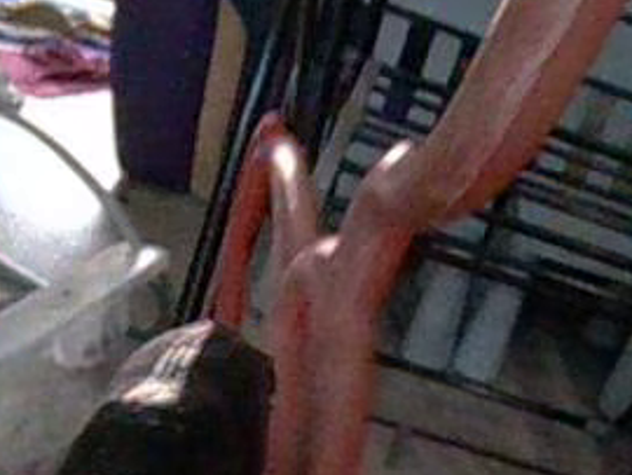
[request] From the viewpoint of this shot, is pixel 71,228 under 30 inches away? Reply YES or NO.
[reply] NO
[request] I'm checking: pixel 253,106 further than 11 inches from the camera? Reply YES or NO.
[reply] YES
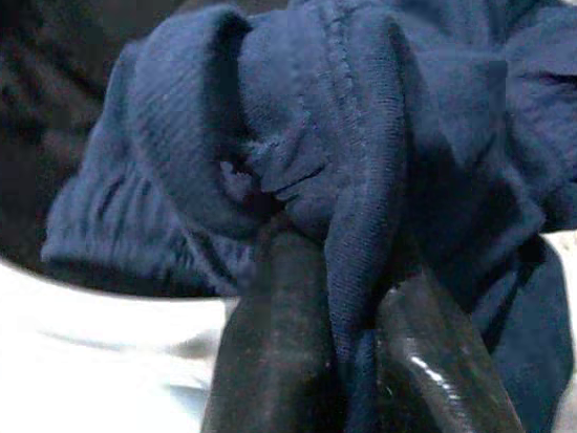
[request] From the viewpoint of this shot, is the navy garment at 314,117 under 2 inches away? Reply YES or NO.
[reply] NO
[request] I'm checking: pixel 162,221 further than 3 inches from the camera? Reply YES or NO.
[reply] YES
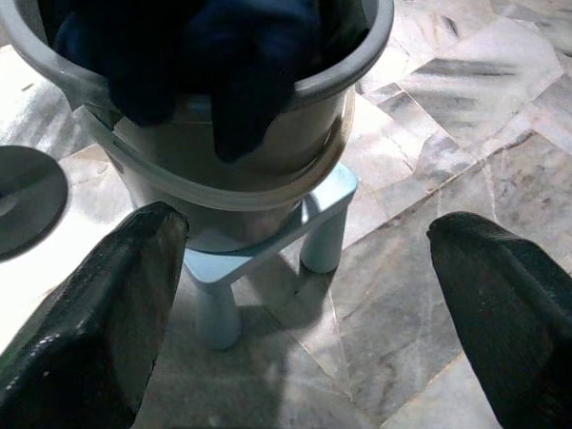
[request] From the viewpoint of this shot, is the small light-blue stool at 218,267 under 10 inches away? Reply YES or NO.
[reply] NO
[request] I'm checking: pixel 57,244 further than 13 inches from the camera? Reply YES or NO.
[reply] YES
